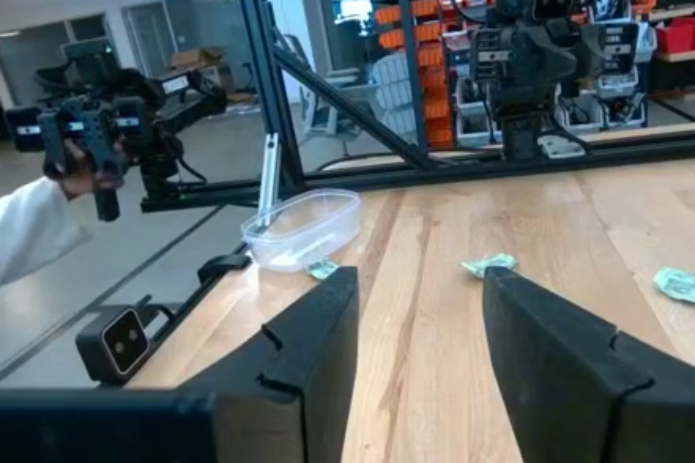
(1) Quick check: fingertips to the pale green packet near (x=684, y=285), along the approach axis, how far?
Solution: Approximately 10.2 in
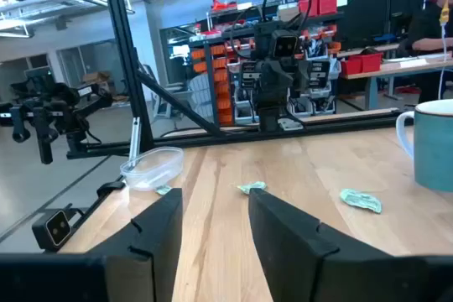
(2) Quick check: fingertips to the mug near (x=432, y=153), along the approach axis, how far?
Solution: Approximately 10.5 in
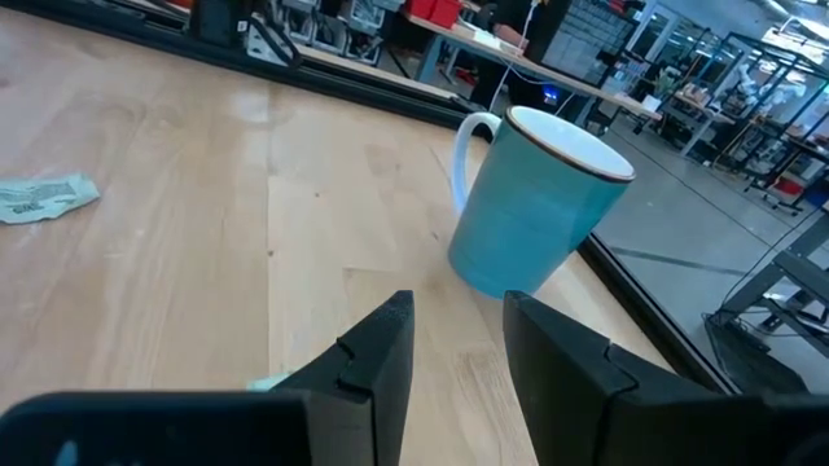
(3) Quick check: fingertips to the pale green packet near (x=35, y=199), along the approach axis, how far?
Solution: Approximately 4.7 in
